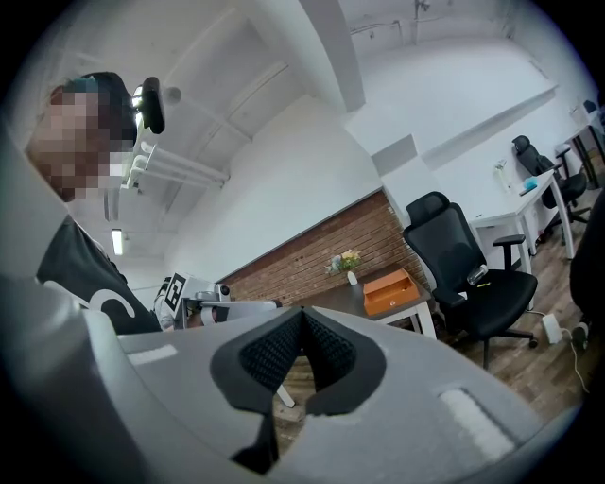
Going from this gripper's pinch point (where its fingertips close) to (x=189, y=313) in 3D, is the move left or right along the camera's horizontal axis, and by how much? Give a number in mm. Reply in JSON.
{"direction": "left", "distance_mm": 163}

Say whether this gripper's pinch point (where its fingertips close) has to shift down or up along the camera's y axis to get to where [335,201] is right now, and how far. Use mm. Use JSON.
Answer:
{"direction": "up", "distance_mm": 400}

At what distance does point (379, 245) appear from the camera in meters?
1.226

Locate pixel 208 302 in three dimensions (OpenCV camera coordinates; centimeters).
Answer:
(-13.1, 8.6, 16.6)

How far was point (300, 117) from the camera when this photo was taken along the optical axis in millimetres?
1433

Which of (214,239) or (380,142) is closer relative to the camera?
(380,142)

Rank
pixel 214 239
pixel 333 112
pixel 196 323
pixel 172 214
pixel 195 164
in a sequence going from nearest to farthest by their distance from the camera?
pixel 196 323 < pixel 333 112 < pixel 195 164 < pixel 214 239 < pixel 172 214

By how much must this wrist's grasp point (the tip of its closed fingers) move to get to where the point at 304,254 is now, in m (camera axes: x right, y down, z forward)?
(0.018, 0.116, 1.446)

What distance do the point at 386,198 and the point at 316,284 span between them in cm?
111.1

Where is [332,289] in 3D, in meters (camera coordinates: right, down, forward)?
(0.282, 0.501, 1.362)

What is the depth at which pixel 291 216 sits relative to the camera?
147.0cm

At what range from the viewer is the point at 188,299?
16.2 cm

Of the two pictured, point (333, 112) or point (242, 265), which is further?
point (242, 265)

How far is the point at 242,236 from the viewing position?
177.6 centimetres

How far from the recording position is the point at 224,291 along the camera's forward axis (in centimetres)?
21.9

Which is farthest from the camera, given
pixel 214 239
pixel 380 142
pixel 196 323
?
pixel 214 239

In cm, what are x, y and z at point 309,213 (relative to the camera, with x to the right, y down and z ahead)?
(5.7, -25.7, 138.7)

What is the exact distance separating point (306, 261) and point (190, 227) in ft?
8.348

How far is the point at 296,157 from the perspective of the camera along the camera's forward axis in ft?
4.750

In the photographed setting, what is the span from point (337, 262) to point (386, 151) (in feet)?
3.224

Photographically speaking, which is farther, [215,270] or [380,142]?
[215,270]

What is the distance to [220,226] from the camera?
6.504 feet

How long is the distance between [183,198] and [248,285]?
6.641 feet

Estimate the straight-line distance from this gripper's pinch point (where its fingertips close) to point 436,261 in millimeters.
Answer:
1095

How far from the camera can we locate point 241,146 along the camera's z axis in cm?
185.2

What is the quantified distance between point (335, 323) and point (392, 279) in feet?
2.408

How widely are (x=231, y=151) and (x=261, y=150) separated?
0.598m
